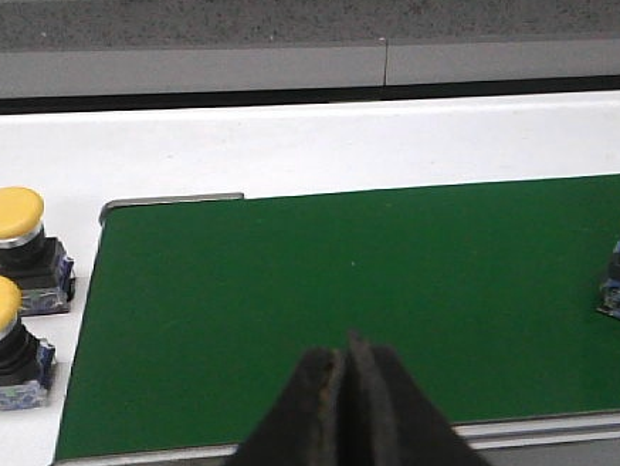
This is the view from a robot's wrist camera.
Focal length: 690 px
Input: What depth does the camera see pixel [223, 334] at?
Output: The estimated depth of pixel [223, 334] from the camera is 32.8 centimetres.
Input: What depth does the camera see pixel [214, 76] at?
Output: The estimated depth of pixel [214, 76] from the camera is 56.2 centimetres.
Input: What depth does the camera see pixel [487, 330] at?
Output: The estimated depth of pixel [487, 330] from the camera is 32.3 centimetres.
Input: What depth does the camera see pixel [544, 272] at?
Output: The estimated depth of pixel [544, 272] from the camera is 34.7 centimetres.
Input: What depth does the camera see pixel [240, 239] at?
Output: The estimated depth of pixel [240, 239] from the camera is 37.1 centimetres.
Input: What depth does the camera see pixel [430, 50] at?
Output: The estimated depth of pixel [430, 50] from the camera is 54.9 centimetres.
